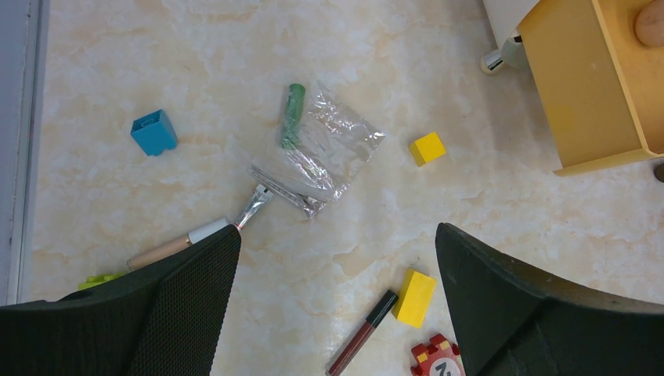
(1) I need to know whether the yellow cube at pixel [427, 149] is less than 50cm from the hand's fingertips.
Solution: Yes
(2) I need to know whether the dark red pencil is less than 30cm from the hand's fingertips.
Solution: Yes
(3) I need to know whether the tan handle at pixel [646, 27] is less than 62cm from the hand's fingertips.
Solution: Yes
